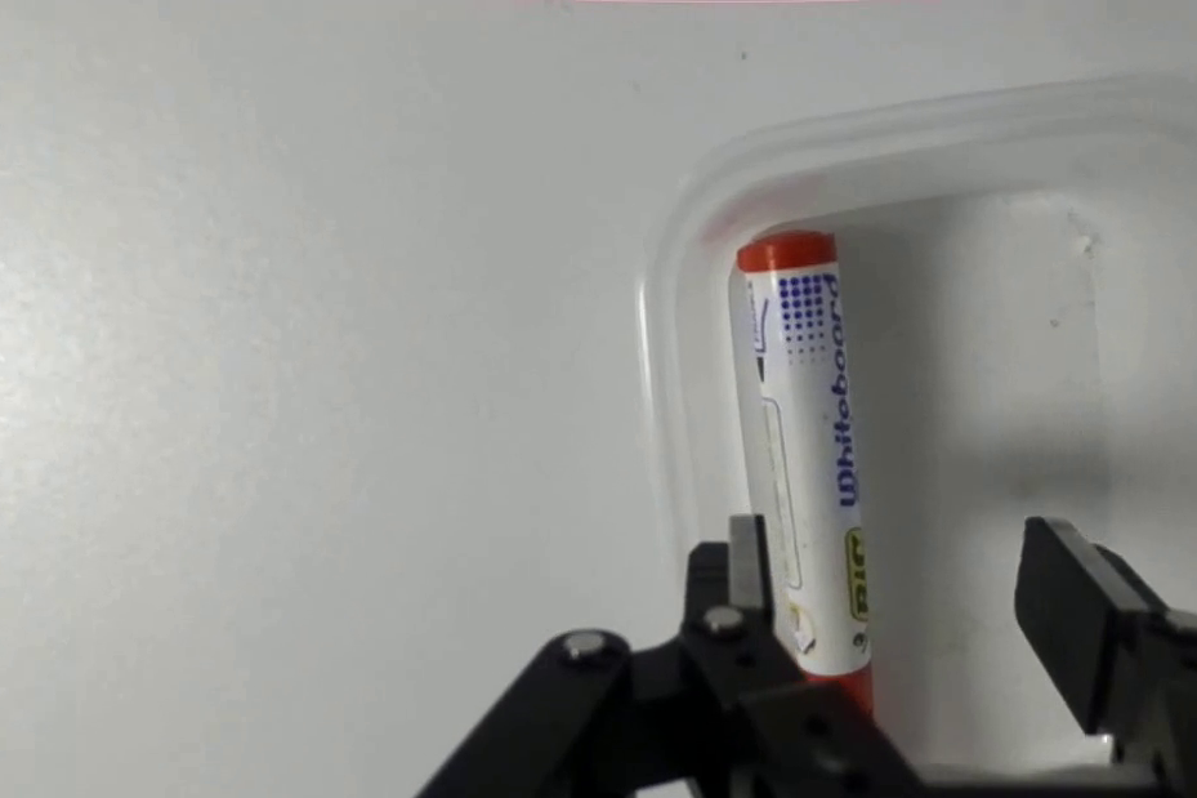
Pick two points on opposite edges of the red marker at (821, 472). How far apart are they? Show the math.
Physical size ≈ 1.8 cm
Opposite edges: (773, 478), (854, 469)
Apparent size = √((854 − 773)² + (478 − 469)²) = 81 px
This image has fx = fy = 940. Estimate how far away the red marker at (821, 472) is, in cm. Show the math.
Depth = focal length × physical size / apparent size = 940 × 1.8 / 81 = 20.9 cm
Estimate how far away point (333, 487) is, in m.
0.219
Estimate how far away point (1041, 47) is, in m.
0.199
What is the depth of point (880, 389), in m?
0.215
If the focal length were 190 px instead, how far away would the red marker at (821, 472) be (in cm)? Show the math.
Depth = focal length × physical size / apparent size = 190 × 1.8 / 81 = 4.2 cm
